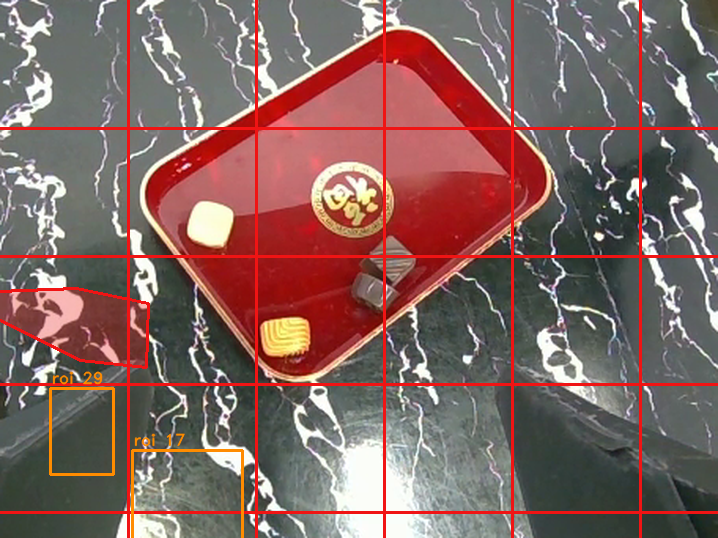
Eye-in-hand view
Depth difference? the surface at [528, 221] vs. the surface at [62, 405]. 0.328 m farther.
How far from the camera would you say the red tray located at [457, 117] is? Around 0.449 m.
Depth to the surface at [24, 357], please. Around 0.345 m.
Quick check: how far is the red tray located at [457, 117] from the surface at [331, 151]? They're about 0.097 m apart.
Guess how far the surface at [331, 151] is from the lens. Its depth is about 0.423 m.
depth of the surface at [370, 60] The depth is 0.451 m.
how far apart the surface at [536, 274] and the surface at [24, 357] Somewhere around 0.326 m.
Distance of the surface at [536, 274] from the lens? It's about 0.419 m away.
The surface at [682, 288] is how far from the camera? Looks like 0.435 m.
